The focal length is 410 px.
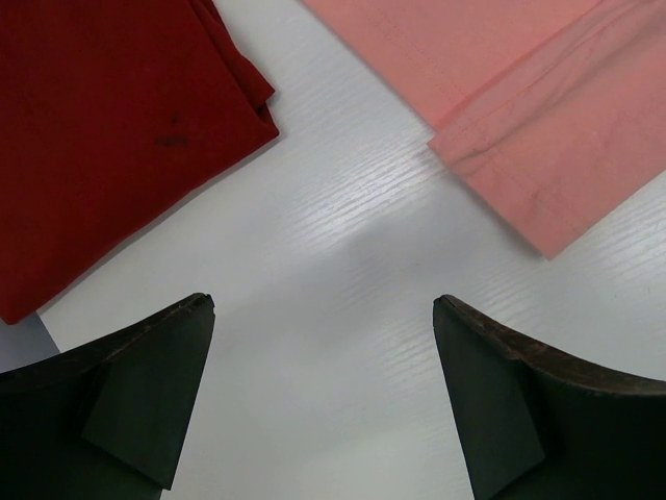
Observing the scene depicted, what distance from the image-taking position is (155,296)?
292mm

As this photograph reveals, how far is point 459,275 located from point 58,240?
0.861ft

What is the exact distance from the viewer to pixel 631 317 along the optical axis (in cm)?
22.0

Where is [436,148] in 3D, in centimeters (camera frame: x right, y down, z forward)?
(5.3, -5.6, 21.3)

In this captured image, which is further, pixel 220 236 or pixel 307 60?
pixel 220 236

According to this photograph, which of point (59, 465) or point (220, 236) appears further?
point (220, 236)

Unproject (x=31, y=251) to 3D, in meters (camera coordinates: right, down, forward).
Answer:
(-0.211, -0.003, 0.279)

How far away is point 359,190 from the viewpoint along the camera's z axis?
0.245m

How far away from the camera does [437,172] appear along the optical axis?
0.233m

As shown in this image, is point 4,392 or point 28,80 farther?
point 28,80

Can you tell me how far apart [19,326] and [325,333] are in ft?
0.869

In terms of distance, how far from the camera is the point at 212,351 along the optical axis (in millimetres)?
288

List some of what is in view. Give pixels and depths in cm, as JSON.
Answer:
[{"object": "folded deep red t-shirt", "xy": [103, 135], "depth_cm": 24.4}]

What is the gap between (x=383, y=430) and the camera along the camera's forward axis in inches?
10.46

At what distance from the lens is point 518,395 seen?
79 mm

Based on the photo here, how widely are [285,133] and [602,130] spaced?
173mm

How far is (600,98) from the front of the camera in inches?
8.01

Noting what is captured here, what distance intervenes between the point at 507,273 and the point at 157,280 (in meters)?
0.232
